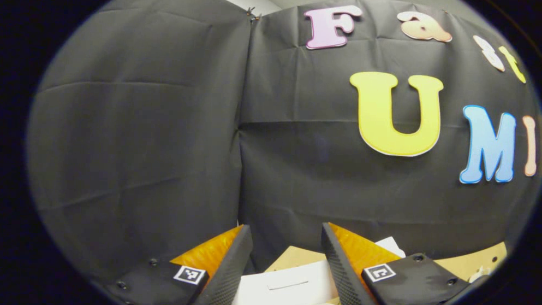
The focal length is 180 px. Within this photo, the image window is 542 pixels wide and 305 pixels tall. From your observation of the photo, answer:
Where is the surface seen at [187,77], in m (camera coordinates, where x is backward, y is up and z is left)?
(-0.587, 0.339, 0.343)

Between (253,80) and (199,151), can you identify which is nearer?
(199,151)

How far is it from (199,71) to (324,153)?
0.640 metres

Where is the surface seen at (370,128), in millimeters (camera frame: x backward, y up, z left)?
(-526, 94, -341)

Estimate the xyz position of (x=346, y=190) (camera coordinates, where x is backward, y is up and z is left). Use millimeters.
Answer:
(-578, -158, -273)

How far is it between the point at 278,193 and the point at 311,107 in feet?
1.381

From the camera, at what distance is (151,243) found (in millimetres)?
486

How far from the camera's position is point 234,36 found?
2.348 ft

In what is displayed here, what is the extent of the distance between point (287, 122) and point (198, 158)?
39.2 cm

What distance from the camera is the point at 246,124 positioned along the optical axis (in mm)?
793

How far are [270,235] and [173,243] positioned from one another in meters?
0.456

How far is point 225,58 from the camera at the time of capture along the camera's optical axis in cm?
70.0

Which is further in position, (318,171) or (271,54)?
(271,54)

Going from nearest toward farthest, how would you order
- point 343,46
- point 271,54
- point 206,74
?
point 343,46, point 206,74, point 271,54

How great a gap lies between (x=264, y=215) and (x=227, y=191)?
21.2 centimetres

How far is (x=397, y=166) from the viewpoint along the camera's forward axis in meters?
0.479

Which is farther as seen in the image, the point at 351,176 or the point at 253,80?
the point at 253,80

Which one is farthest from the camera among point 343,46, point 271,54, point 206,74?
point 271,54

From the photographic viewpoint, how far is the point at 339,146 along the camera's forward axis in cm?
58.8

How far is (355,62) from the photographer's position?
53.1 centimetres

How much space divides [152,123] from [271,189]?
56.6cm

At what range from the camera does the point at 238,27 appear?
72.1 cm

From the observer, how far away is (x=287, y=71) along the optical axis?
68.9 centimetres
